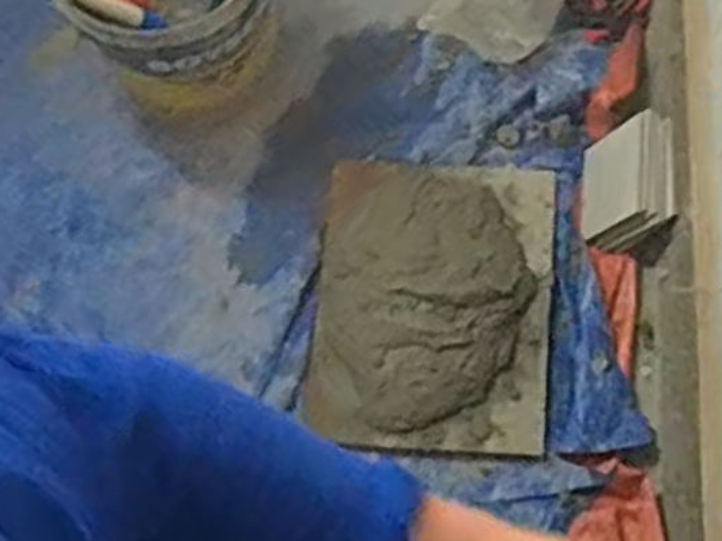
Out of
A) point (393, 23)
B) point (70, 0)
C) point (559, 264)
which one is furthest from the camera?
point (393, 23)

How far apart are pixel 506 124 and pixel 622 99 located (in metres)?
0.180

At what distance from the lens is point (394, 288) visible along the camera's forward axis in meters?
1.472

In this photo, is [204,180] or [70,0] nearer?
[70,0]

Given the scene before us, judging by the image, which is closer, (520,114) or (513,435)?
(513,435)

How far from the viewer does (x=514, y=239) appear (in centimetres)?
148.0

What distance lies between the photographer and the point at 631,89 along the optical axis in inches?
62.05

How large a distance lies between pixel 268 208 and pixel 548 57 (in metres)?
0.498

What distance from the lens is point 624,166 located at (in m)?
1.463

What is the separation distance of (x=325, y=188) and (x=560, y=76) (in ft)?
1.308

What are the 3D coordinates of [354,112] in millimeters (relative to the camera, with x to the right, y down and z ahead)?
(-11, -254, 1640)

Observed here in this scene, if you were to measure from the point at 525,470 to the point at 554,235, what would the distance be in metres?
0.352

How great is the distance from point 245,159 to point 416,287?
1.200 feet

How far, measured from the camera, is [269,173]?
63.54 inches

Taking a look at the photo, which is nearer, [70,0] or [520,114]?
[70,0]

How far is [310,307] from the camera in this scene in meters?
1.509

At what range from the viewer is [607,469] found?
1416 mm

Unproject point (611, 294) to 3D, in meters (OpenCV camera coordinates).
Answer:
(0.371, 0.035, 1.522)

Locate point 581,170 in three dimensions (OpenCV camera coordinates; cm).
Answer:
(34.3, -15.6, 160.2)

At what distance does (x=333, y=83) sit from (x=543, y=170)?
14.51 inches

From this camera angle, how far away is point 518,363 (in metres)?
1.453

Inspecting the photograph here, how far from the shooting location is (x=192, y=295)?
155.7cm

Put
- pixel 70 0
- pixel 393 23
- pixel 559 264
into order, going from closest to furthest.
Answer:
pixel 70 0 → pixel 559 264 → pixel 393 23
